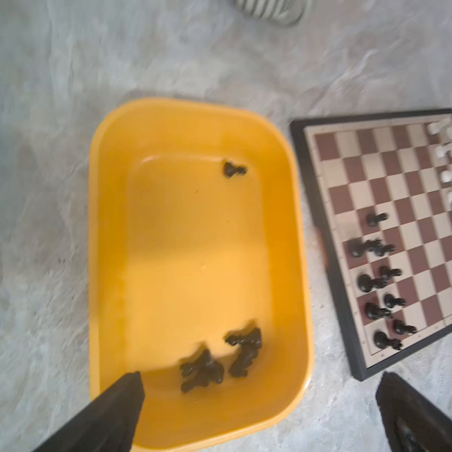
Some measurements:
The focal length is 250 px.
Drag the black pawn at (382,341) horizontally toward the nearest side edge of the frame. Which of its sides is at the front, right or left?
Right.
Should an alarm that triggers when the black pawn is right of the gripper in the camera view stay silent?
No.
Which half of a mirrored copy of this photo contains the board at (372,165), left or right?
Left.
